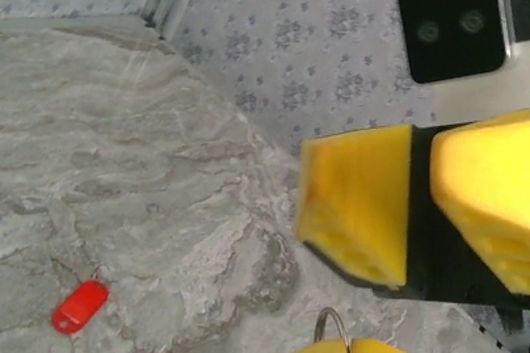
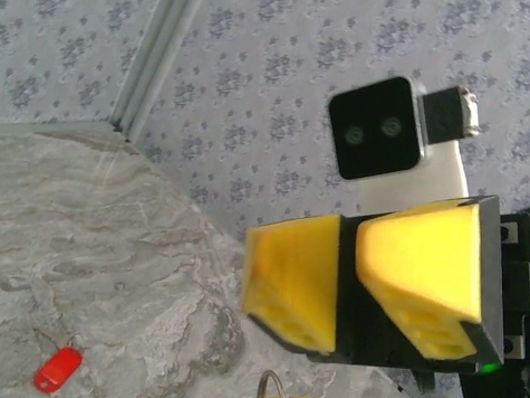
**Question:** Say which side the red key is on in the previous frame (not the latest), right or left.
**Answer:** Left.

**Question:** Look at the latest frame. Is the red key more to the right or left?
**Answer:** Left.

